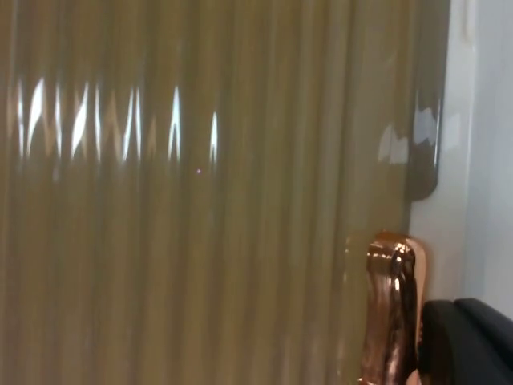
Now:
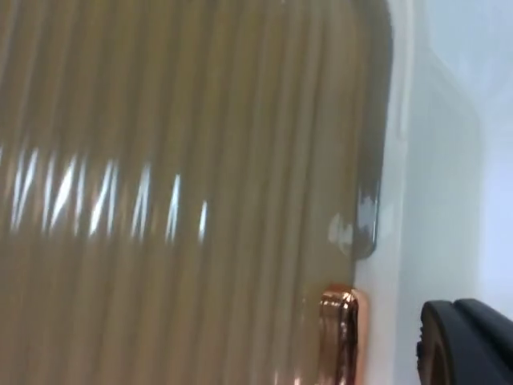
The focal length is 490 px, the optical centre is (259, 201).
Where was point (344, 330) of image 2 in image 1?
[396, 288]
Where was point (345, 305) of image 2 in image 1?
[399, 258]
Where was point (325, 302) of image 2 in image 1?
[375, 255]
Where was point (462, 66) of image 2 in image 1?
out of view
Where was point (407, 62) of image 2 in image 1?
out of view
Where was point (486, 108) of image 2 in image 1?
out of view
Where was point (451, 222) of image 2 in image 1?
out of view
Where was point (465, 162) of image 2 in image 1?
out of view
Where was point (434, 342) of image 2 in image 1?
on the gripper
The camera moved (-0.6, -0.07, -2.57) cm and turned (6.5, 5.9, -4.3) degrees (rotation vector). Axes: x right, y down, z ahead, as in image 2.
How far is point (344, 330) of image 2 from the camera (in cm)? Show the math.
Same point in image 1: (396, 288)
Lens distortion: small
Without the rotation = (396, 288) rotated by (-6.5, -5.9, 4.3) degrees = (337, 352)
Disparity in y = 352 - 330 = 22 px
Pixels from centre = 352 - 201 = 151 px
Depth = (focal length · move down - pixels from centre · move ahead) / disparity = (490 · (-0.07) - 151 · (-2.57)) / 22 = (-34.3 - (-388.07)) / 22 = 353.77 / 22 = 16.1 cm
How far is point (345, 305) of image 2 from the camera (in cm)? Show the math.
Same point in image 1: (399, 258)
Lens distortion: small
Without the rotation = (399, 258) rotated by (-6.5, -5.9, 4.3) degrees = (341, 322)
Disparity in y = 322 - 305 = 17 px
Pixels from centre = 322 - 201 = 121 px
Depth = (focal length · move down - pixels from centre · move ahead) / disparity = (490 · (-0.07) - 121 · (-2.57)) / 17 = (-34.3 - (-310.97)) / 17 = 276.67 / 17 = 16.3 cm
